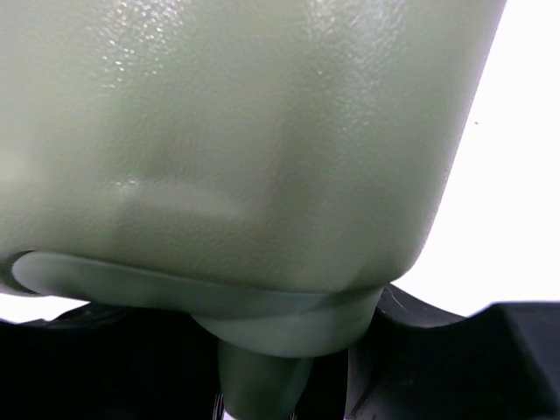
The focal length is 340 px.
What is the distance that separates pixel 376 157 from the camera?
0.06m

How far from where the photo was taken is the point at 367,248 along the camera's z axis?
6.6 centimetres

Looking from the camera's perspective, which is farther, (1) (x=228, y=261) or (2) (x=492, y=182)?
(2) (x=492, y=182)

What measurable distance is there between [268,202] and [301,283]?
1.6cm

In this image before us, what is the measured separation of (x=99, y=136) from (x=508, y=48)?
0.30m

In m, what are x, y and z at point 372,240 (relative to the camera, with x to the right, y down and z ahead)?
(0.017, 0.005, 0.065)

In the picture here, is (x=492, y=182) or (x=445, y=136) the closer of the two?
(x=445, y=136)

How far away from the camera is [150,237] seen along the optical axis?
6.2 cm

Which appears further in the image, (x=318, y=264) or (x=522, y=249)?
(x=522, y=249)

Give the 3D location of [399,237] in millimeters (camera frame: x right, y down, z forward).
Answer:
(23, 5, 67)

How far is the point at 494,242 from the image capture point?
0.29 metres

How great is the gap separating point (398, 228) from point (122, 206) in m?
0.05

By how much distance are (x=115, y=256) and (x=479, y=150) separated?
28.5 cm

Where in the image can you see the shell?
[262, 131]

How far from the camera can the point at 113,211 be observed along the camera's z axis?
6.0 cm

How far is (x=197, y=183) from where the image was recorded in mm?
61

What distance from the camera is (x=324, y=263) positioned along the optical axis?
2.53 inches

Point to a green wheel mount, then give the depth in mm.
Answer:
(262,367), 89 mm

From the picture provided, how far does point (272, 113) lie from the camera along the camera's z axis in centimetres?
5.6
